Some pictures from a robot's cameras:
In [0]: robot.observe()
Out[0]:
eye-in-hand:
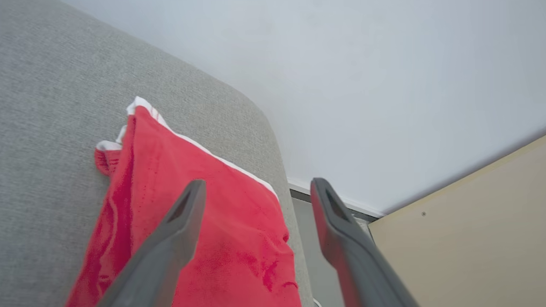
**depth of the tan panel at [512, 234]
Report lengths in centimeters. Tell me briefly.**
It's 58.4 cm away.

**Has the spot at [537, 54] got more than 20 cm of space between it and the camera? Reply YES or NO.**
YES.

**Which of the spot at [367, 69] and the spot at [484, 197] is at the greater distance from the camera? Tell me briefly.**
the spot at [484, 197]

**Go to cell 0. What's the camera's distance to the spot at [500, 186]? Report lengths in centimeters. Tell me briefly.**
Estimated at 65.4 cm.

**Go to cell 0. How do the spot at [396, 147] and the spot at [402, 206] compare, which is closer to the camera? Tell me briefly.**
The spot at [396, 147] is closer to the camera.

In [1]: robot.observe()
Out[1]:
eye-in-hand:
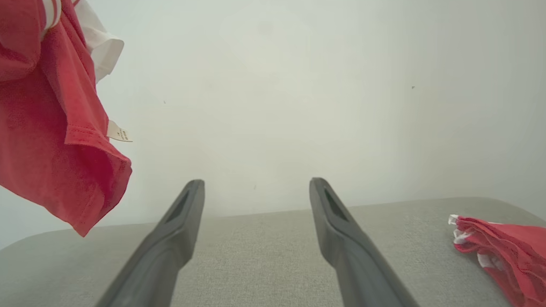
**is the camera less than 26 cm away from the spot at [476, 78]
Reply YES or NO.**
NO.

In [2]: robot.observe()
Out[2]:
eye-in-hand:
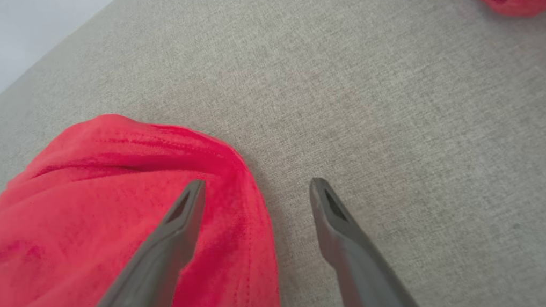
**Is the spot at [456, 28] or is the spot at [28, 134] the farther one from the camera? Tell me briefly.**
The spot at [28, 134] is deeper.

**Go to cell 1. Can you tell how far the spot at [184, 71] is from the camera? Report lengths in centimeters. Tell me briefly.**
Roughly 63.2 cm from the viewpoint.

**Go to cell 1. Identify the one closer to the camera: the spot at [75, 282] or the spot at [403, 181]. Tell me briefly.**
Looks like the spot at [75, 282].

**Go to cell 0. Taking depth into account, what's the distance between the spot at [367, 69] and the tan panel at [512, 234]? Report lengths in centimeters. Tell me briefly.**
Approximately 51.9 cm.

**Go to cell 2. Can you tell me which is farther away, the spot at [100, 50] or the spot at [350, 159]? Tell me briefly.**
The spot at [100, 50] is further away.

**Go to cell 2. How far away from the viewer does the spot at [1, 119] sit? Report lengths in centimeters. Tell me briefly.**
Looks like 28.4 cm.

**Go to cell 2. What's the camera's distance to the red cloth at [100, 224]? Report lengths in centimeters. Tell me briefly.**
Around 13.2 cm.

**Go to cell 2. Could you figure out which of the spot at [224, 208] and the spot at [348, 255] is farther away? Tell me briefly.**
My answer is the spot at [224, 208].

